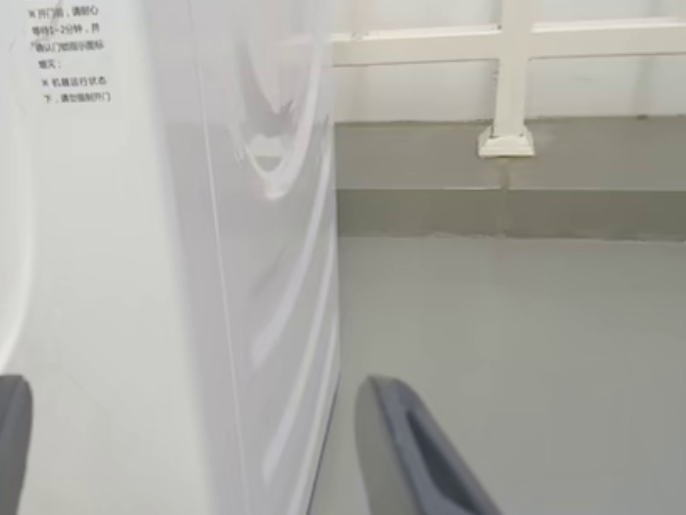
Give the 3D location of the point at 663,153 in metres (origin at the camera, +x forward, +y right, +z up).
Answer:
(1.140, 0.398, 0.131)

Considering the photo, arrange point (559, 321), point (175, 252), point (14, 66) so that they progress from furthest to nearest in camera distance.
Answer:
point (559, 321) → point (175, 252) → point (14, 66)

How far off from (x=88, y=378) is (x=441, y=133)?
91.4 centimetres

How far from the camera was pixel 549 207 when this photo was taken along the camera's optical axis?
3.542 ft

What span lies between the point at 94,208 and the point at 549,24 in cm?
89.9

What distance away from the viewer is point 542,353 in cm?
89.5

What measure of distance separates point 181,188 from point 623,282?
766 millimetres

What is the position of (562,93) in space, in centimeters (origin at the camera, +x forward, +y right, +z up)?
(122.7, 29.9, 22.8)

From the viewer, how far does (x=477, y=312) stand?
95.7 cm

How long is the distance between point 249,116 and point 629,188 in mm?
741

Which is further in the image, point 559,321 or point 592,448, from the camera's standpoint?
point 559,321

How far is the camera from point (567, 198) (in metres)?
1.072

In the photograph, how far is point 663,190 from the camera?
3.467 ft

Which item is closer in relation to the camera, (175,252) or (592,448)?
(175,252)

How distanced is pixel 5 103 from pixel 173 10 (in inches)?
3.24

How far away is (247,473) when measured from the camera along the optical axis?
466 millimetres

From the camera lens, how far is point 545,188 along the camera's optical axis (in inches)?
42.38

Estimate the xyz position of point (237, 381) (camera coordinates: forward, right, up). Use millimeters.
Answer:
(432, -55, -66)

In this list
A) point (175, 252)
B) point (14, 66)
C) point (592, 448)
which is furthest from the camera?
point (592, 448)

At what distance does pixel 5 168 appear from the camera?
34.4 cm

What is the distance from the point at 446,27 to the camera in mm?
1118

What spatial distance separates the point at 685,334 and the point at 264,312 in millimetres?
578

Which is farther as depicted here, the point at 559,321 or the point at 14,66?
the point at 559,321
